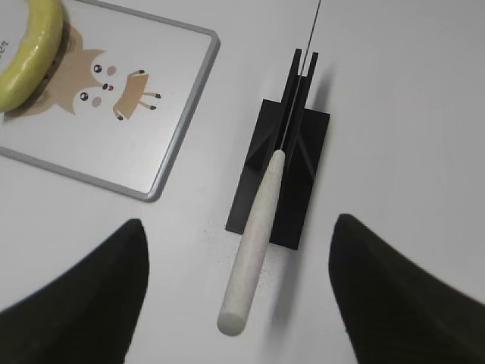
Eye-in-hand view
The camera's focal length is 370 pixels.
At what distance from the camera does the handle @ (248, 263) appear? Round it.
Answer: Roughly 24 cm from the viewpoint.
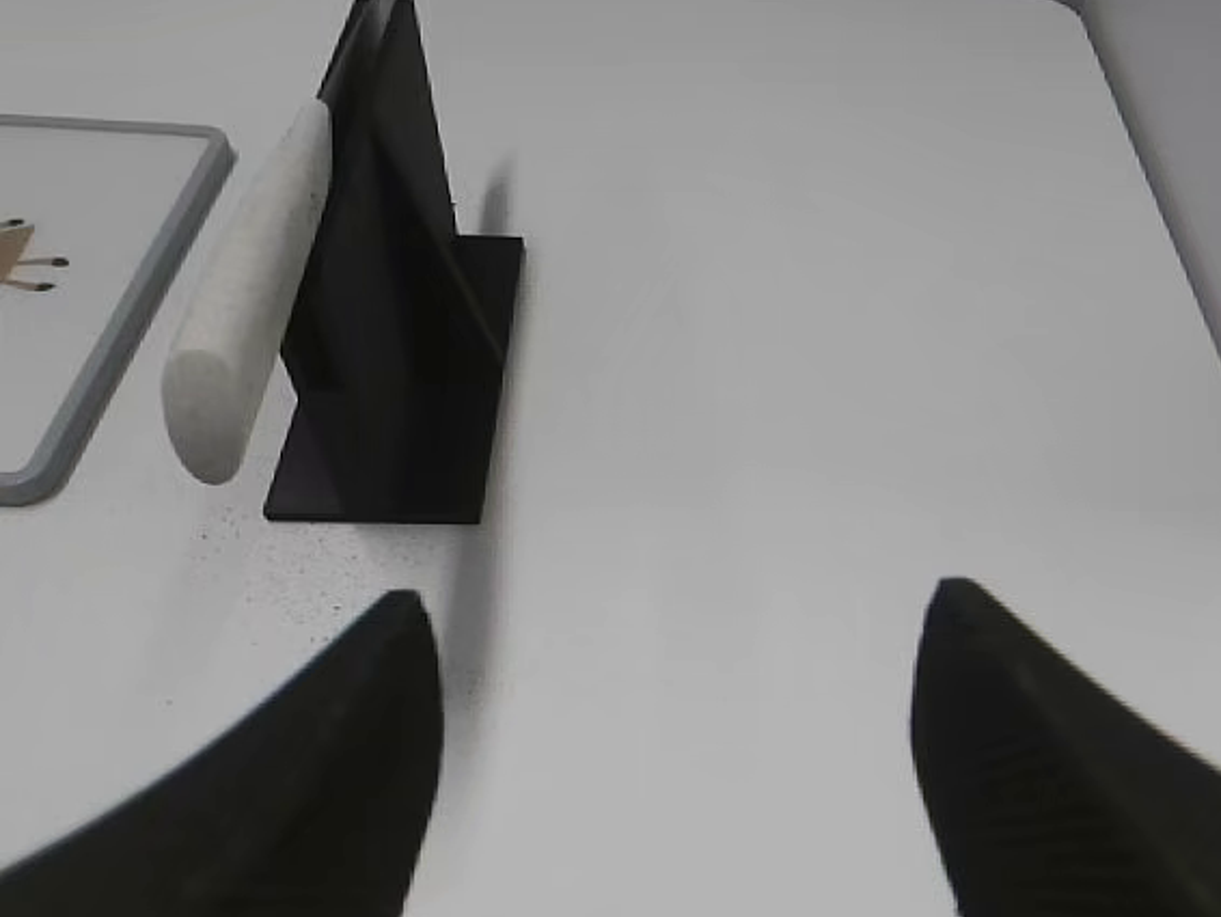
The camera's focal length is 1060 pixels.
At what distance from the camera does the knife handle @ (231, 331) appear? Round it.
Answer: Roughly 25 cm from the viewpoint.
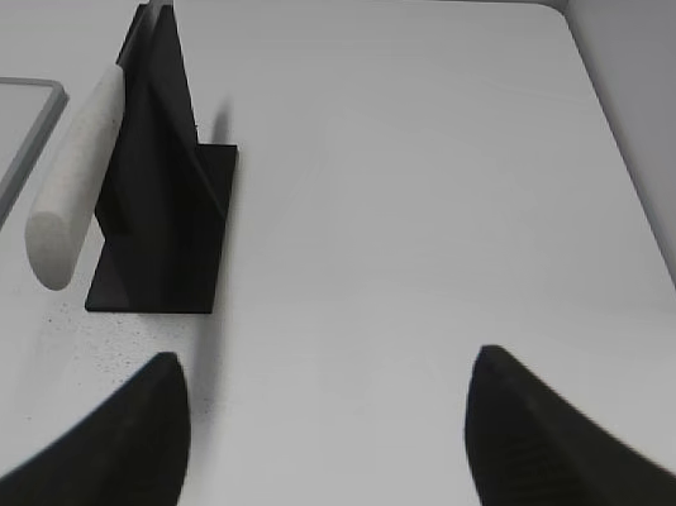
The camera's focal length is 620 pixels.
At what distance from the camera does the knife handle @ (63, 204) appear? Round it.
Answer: Roughly 25 cm from the viewpoint.
